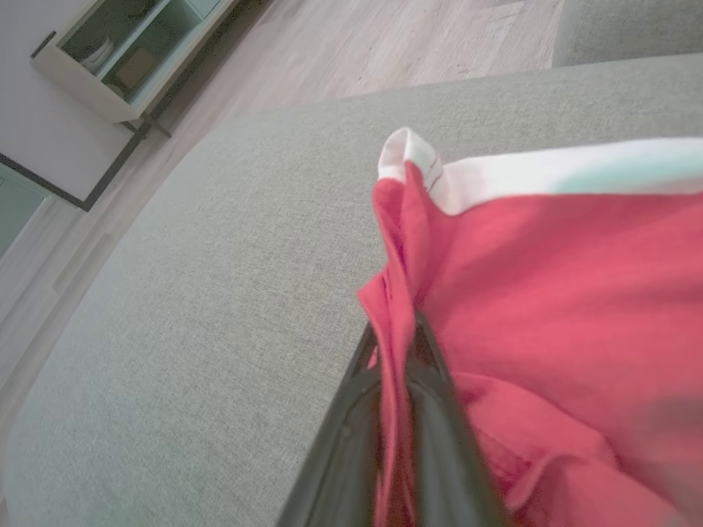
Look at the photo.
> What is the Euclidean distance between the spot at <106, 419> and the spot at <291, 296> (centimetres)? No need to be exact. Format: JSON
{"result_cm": 19}
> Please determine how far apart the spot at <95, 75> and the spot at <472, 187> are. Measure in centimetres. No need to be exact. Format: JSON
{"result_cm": 202}
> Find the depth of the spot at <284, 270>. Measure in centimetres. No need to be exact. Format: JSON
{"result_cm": 23}
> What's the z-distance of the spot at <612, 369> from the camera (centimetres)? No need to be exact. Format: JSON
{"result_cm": 9}
